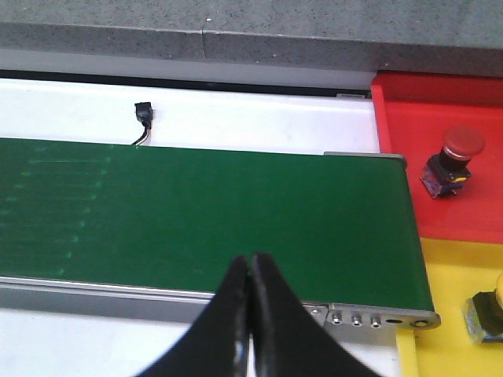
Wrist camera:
- Facing the same way as the lens, would the yellow tray at [464, 269] be off to your right or left?
= right
- If the yellow tray at [464, 269] were pushed sideways toward the image's middle, would it go left or right?
= left
